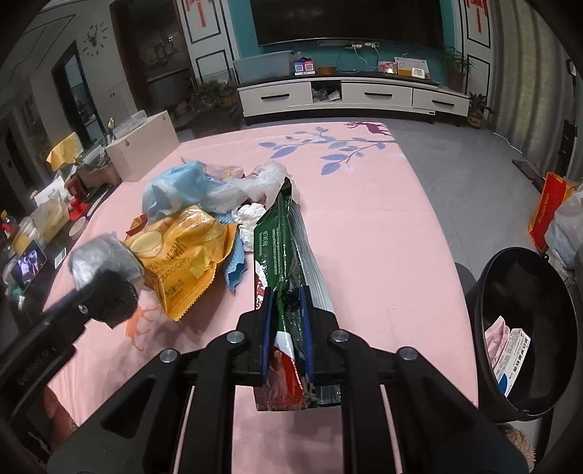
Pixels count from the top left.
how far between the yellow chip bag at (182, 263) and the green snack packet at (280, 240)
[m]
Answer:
Close to 0.116 metres.
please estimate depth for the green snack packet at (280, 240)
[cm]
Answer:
I'd say 12.7 centimetres.
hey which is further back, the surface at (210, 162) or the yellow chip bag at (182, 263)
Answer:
Probably the surface at (210, 162).
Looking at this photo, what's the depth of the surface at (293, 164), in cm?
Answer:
Its depth is about 37.6 centimetres.
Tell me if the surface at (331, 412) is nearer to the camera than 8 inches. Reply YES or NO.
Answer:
YES
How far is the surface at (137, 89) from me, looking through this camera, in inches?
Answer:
Close to 76.5 inches.
